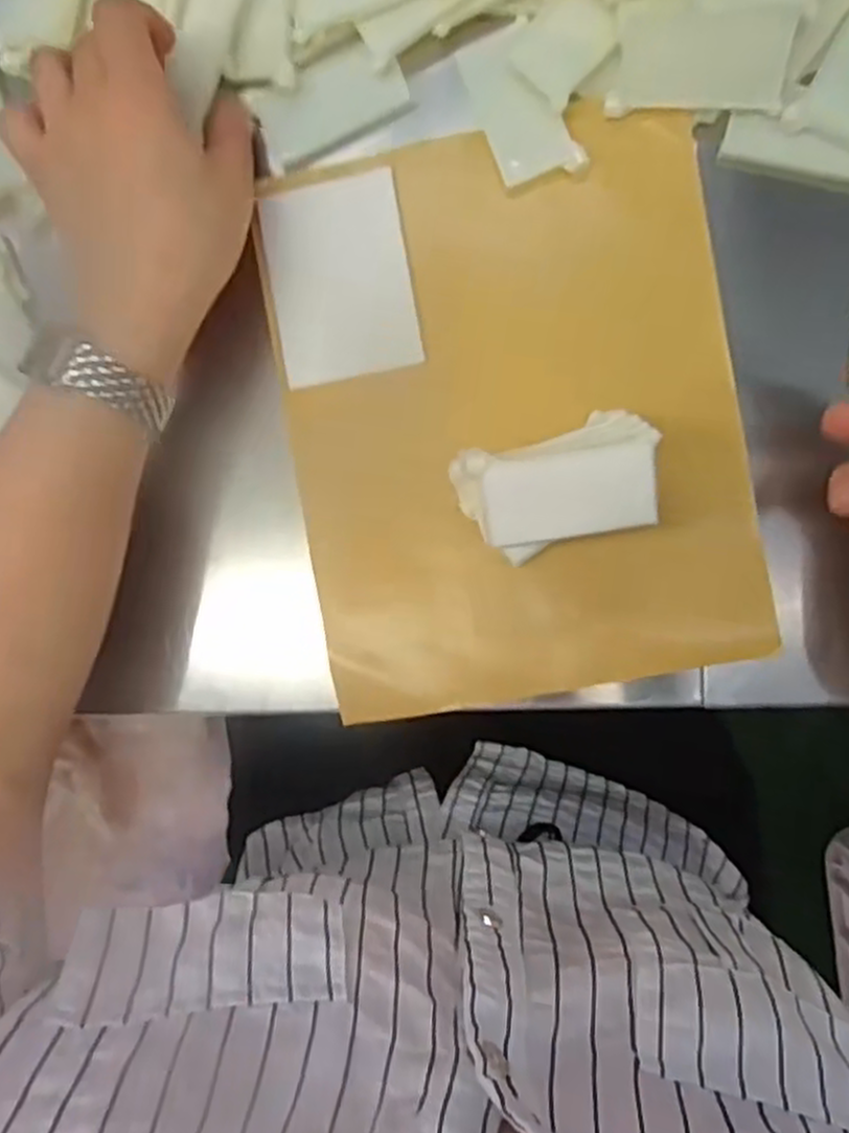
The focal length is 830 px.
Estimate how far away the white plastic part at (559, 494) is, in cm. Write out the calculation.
Edge pixels: (482, 506), (657, 481)
Actual size ≈ 7.0 cm
Size in the image = √((657 − 482)² + (506 − 481)²) = 177 px
Depth = focal length × actual size ÷ size in the image = 830 × 7.0 ÷ 177 = 32.8 cm
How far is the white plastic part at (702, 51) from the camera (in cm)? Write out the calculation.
Edge pixels: (620, 50), (792, 49)
Actual size ≈ 7.6 cm
Size in the image = √((792 − 620)² + (50 − 49)²) = 172 px
Depth = focal length × actual size ÷ size in the image = 830 × 7.6 ÷ 172 = 36.7 cm
